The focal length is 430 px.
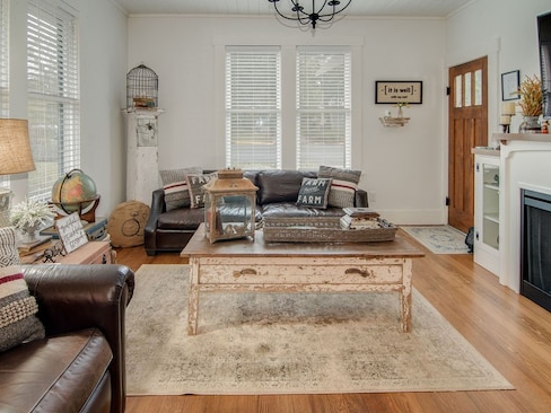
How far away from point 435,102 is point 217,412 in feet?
16.2

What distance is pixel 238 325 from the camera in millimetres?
2701

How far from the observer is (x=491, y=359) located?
2285mm

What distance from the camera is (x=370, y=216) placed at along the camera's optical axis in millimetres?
2710

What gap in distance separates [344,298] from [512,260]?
1.38 meters

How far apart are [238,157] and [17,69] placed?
2883mm

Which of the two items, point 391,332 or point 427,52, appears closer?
point 391,332

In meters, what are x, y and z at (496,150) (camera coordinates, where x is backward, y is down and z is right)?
(-3.65, -0.48, 1.91)

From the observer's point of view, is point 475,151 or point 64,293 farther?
point 475,151

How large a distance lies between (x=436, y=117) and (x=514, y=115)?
6.13ft

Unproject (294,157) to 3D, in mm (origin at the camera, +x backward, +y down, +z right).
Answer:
(-5599, -643, 245)

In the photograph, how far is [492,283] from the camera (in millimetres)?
3472

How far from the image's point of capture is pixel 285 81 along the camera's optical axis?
18.0 ft

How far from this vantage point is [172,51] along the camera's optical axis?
215 inches

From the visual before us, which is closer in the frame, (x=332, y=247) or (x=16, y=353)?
(x=16, y=353)

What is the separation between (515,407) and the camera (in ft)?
6.11

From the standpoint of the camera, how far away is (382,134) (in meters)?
5.61

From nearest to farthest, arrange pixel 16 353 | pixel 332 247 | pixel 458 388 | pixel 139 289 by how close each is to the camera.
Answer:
pixel 16 353, pixel 458 388, pixel 332 247, pixel 139 289

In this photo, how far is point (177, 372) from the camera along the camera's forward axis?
7.10 feet

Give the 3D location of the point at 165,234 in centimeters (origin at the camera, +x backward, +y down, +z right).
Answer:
(-432, 27, -109)

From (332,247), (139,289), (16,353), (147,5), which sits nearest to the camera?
(16,353)

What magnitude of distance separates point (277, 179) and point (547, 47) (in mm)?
2822

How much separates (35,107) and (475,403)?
356 centimetres
